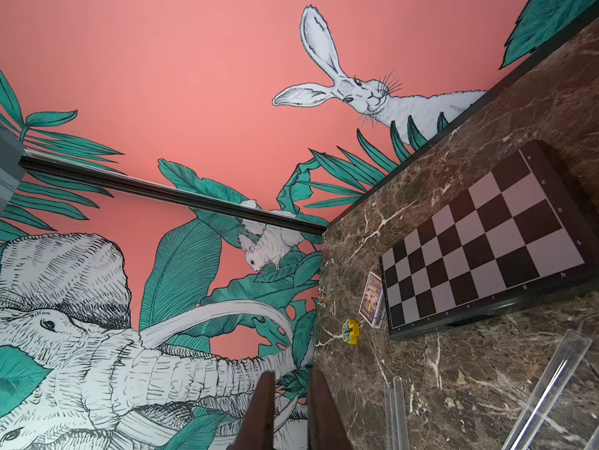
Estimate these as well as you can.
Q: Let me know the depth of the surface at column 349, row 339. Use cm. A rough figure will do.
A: 57 centimeters
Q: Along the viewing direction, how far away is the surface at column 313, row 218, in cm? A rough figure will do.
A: 89 centimeters
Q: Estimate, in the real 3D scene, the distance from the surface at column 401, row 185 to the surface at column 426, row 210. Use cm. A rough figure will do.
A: 10 centimeters
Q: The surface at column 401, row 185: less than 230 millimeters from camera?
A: nope
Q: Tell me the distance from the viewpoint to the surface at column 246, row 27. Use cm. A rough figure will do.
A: 37 centimeters
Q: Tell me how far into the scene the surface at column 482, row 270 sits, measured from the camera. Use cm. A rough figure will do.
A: 30 centimeters
